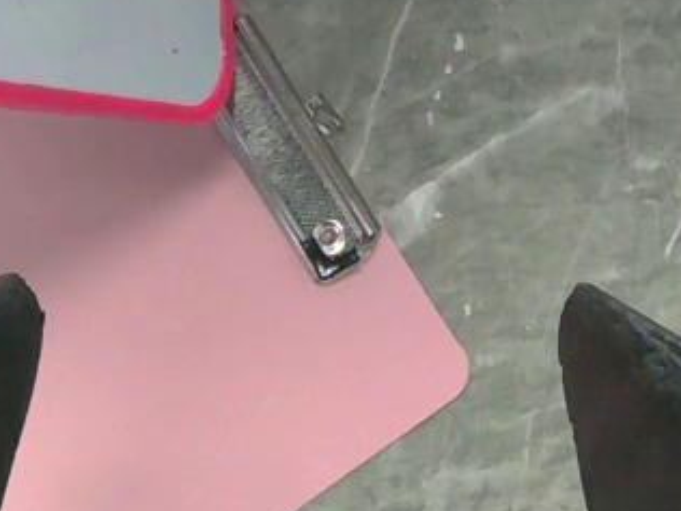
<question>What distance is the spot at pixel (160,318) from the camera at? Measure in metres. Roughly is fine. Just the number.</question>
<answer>0.32</answer>
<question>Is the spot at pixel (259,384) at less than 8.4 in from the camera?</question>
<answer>no</answer>
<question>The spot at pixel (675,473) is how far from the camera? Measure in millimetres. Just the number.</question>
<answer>101</answer>
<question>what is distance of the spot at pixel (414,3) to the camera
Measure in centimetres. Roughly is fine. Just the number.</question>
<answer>34</answer>
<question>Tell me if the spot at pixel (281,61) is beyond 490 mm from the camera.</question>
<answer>no</answer>
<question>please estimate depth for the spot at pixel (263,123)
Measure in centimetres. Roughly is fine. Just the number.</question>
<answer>32</answer>
